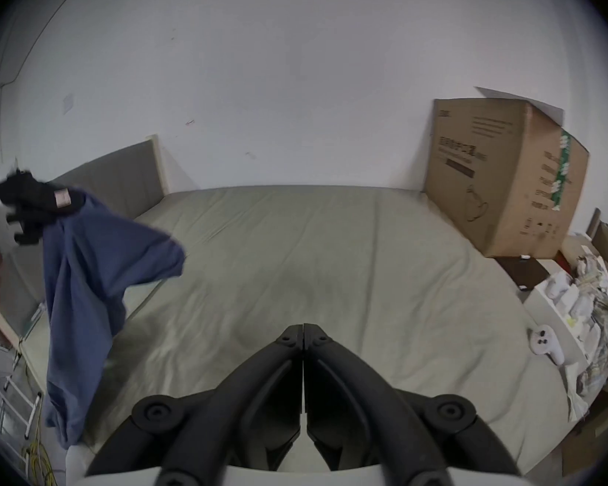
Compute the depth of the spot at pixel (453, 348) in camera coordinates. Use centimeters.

Approx. 29.2 centimeters

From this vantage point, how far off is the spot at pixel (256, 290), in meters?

Approx. 0.443 meters

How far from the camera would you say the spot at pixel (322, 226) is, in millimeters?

Approx. 673 millimeters

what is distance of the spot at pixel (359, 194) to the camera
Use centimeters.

Approx. 92.3 centimeters

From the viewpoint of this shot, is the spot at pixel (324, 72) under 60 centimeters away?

No

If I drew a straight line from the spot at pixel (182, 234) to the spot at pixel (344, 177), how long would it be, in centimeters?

Approx. 79.3 centimeters

